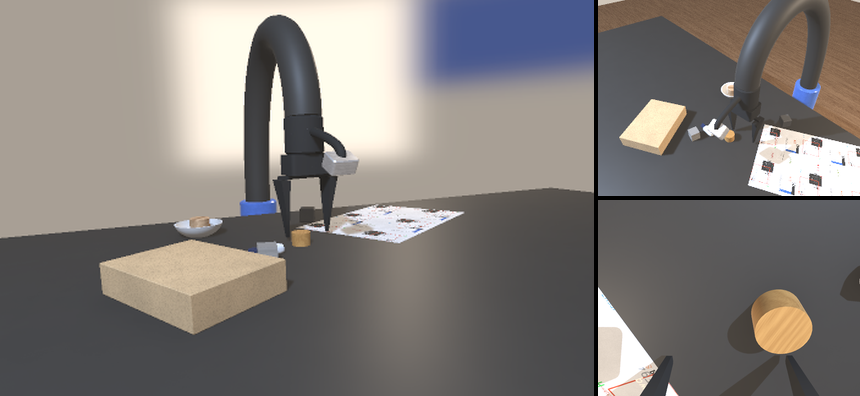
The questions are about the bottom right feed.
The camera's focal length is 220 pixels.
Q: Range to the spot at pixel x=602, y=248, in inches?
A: 4.6 in
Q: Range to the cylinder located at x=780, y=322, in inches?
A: 4.5 in
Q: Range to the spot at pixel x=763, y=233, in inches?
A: 4.5 in
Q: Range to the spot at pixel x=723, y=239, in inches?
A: 4.5 in
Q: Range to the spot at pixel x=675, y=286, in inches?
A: 5.0 in
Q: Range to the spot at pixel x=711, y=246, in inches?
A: 4.6 in
